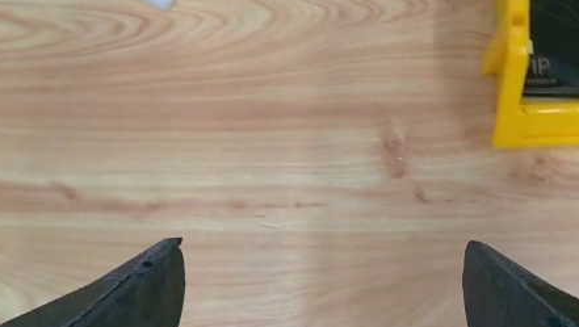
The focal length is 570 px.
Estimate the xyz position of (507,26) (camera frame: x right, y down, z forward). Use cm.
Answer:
(11.2, -7.0, 28.5)

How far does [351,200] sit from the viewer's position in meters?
0.353

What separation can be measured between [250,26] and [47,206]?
0.176 metres

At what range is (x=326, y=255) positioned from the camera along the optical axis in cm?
34.9

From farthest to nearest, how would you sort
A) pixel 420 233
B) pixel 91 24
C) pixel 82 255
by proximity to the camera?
pixel 91 24 > pixel 82 255 > pixel 420 233

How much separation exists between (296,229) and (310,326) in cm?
6.0

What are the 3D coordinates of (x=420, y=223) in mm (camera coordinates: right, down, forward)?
(82, 37, 346)

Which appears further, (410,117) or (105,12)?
(105,12)

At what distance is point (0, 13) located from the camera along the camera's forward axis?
40.4 centimetres

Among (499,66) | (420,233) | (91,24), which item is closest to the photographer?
(499,66)

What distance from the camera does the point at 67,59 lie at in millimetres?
392

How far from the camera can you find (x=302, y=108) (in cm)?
36.7

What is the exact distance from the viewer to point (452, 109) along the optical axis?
0.356m

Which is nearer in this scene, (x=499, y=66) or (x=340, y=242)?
(x=499, y=66)

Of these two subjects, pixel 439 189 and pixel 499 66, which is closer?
pixel 499 66

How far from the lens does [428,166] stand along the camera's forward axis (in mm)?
351

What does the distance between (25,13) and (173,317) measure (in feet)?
1.094

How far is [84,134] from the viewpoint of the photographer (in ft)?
1.250

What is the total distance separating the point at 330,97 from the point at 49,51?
0.630 ft

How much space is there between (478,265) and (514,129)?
0.204 m

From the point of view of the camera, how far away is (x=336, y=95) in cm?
36.6

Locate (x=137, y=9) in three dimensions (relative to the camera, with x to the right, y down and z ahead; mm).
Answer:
(-101, -103, 392)

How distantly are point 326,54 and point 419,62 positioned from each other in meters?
0.060
